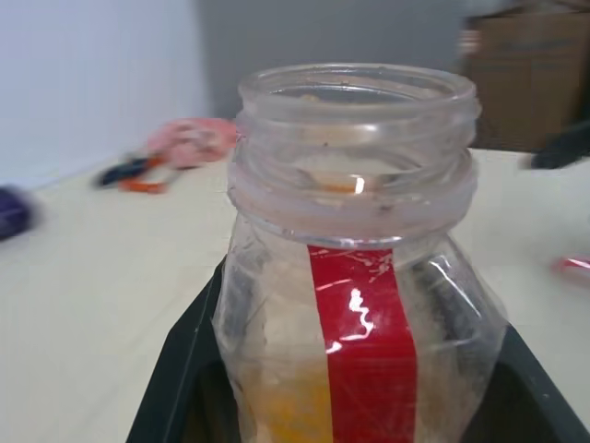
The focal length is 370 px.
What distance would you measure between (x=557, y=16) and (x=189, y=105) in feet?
2.860

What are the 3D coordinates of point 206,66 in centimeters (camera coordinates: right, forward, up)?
(-21.5, 86.9, 37.8)

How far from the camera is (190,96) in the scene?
2.756 ft

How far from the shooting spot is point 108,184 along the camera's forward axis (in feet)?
1.825

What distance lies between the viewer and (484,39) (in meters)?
0.881

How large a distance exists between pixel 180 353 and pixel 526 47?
1090 millimetres

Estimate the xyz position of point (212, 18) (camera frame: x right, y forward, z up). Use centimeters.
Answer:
(-19.2, 83.3, 47.4)

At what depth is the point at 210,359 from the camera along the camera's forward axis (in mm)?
63

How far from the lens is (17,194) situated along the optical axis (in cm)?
42.7

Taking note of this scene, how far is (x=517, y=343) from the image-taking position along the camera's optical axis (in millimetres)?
69

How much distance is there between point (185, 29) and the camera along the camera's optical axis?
0.805 meters

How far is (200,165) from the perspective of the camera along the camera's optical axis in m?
0.603

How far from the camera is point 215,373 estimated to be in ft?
0.208

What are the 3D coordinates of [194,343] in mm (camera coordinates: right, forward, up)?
(-18, 66, -21)
